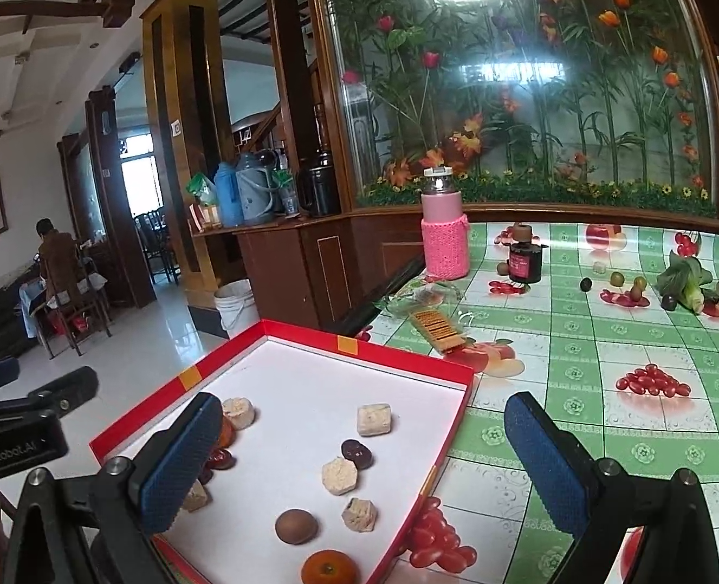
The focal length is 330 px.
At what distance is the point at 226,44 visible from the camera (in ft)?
9.85

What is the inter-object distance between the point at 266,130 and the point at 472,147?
1.27 m

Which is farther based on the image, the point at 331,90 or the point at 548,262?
the point at 331,90

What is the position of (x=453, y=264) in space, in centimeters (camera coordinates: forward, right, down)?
(53.6, 15.6, -4.7)

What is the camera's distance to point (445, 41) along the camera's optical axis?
1064 mm

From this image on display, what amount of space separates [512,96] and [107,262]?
4034 millimetres

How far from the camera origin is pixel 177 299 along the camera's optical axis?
3071 mm

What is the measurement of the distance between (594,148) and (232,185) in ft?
5.59

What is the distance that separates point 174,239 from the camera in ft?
6.78

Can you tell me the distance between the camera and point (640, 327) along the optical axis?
0.32 m

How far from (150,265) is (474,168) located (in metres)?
4.09

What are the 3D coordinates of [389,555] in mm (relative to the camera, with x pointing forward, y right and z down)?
(142, 16, 146)

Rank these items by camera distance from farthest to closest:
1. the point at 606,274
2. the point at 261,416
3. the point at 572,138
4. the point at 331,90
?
the point at 331,90 → the point at 572,138 → the point at 606,274 → the point at 261,416

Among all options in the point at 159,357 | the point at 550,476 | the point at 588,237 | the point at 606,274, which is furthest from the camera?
the point at 159,357

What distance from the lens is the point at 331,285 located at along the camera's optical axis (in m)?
1.61

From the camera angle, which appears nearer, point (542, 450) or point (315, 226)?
point (542, 450)

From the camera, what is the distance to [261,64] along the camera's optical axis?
375.0 cm

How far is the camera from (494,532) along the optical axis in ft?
0.52

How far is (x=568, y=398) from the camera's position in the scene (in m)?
0.25

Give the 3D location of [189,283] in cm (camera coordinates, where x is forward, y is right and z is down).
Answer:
(216.7, -121.4, -6.6)

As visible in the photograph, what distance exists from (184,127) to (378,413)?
2.10 m

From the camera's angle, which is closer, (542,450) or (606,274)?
(542,450)

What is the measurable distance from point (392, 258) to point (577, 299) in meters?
1.12
